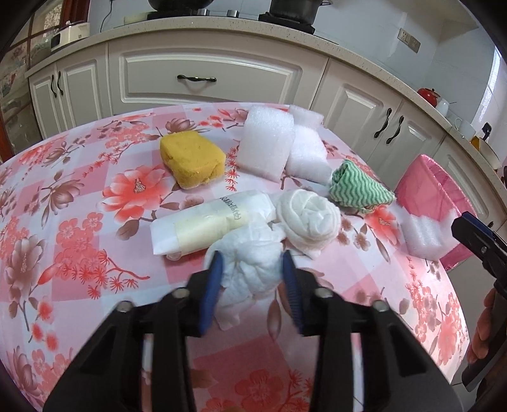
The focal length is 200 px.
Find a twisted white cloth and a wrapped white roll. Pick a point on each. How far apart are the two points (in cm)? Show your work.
Twisted white cloth: at (309, 219), depth ≈ 14.1 cm
Wrapped white roll: at (206, 222), depth ≈ 12.9 cm
Difference in the image plane ≈ 7.3 cm
Depth difference = 14.1 − 12.9 = 1.2 cm
Total distance = √(difference in the image plane² + depth difference²) = √(7.3² + 1.2²) = 7.4 cm
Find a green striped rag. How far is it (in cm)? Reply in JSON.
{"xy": [358, 187], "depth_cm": 18.5}
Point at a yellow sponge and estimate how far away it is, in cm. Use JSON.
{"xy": [192, 160], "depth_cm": 16.5}
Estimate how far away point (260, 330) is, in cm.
11.6
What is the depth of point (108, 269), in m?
0.116
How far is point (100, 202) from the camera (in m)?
0.150
